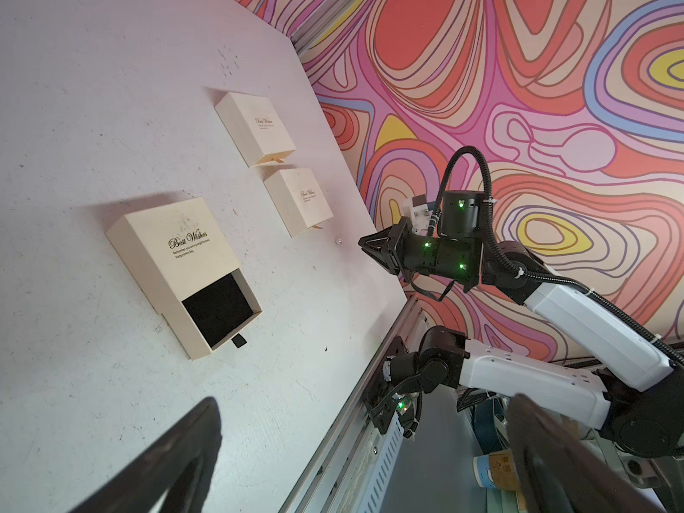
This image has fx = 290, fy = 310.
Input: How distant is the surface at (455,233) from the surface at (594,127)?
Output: 425 millimeters.
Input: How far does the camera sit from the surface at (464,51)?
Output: 619 millimeters.
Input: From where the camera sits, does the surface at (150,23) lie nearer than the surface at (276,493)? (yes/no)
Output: No.
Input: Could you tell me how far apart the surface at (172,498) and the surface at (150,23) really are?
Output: 498 millimeters.
